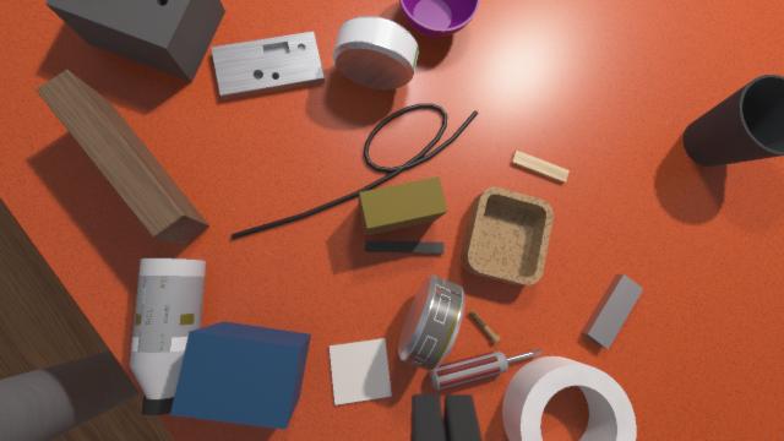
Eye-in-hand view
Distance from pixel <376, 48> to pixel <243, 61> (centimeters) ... 15.8
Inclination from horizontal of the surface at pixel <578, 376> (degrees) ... 0
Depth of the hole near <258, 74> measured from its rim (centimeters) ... 0.9
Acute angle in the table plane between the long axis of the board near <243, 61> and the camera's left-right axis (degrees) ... 13
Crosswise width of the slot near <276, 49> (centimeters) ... 1.4
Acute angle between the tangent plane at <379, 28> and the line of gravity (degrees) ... 90
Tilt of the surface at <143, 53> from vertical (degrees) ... 0
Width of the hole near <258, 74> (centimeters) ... 1.1
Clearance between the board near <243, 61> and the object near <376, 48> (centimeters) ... 1.9
